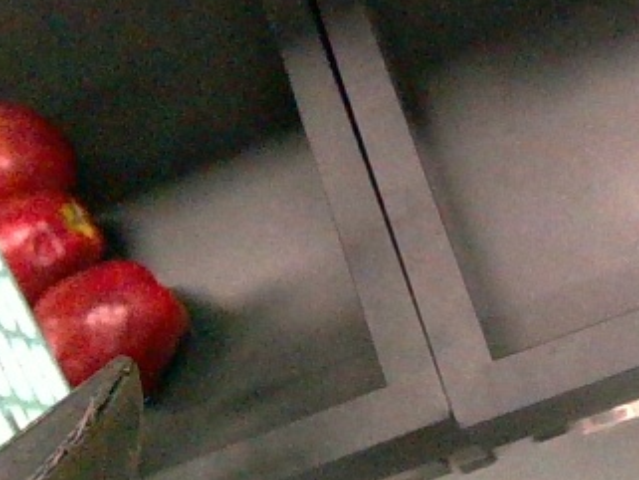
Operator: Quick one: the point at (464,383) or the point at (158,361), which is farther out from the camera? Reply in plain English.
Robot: Between the point at (158,361) and the point at (464,383), the object deeper in the scene is the point at (158,361).
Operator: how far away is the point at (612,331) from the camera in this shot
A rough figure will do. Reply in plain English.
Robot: From the lens, the point at (612,331) is about 0.35 m away.
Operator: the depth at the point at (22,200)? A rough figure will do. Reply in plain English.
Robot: The point at (22,200) sits 0.51 m from the camera.
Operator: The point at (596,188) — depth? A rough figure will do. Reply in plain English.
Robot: The distance from the camera to the point at (596,188) comes out to 0.45 m.
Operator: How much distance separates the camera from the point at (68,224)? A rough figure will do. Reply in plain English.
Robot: Seen from the camera, the point at (68,224) lies at a depth of 0.50 m.
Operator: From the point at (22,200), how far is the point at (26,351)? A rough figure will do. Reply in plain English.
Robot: The 3D distance between the point at (22,200) and the point at (26,351) comes to 0.17 m.
